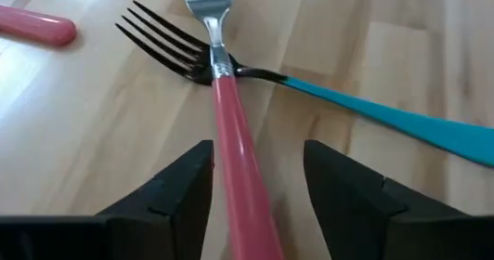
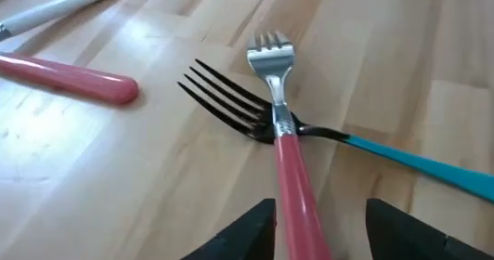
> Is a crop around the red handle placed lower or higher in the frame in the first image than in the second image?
higher
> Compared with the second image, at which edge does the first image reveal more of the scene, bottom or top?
bottom
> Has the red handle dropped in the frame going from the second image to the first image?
no
